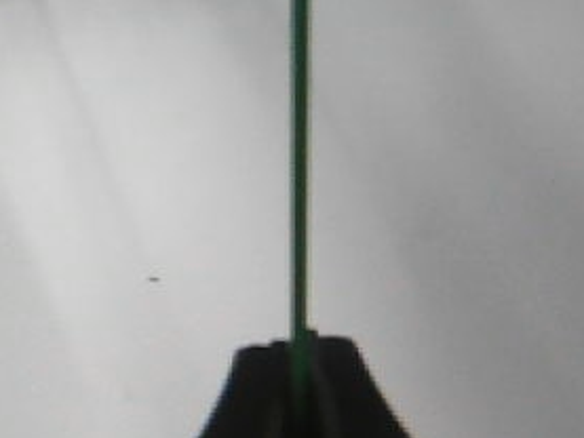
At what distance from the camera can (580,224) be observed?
281mm

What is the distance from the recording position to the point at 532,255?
10.90 inches

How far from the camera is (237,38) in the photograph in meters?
0.311

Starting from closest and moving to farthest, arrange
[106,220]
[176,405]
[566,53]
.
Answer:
[176,405], [106,220], [566,53]

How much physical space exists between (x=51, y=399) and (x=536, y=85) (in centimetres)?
16.1

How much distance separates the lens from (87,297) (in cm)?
27.1

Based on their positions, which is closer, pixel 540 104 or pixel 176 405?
pixel 176 405

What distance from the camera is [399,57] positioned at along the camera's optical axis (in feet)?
1.008

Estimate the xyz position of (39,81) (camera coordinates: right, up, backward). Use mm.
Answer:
(-75, 41, -303)

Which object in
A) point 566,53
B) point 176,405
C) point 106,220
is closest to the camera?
point 176,405

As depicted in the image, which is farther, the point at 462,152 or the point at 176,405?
the point at 462,152

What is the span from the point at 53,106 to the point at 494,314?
0.137 metres

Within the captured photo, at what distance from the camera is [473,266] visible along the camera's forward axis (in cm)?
27.5

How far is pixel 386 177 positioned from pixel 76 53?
10.1 cm

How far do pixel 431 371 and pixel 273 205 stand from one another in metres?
0.061

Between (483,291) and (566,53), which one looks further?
(566,53)

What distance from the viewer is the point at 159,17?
31.5 cm

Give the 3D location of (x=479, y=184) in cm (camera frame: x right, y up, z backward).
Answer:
(5.2, 1.0, -28.7)

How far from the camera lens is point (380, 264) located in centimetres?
27.5

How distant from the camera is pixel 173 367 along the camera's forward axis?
26.2 centimetres

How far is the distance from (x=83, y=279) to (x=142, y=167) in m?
0.036

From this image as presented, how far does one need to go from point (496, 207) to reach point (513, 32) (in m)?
0.061

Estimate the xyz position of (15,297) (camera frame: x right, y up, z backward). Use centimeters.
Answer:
(-7.2, -2.0, -27.1)
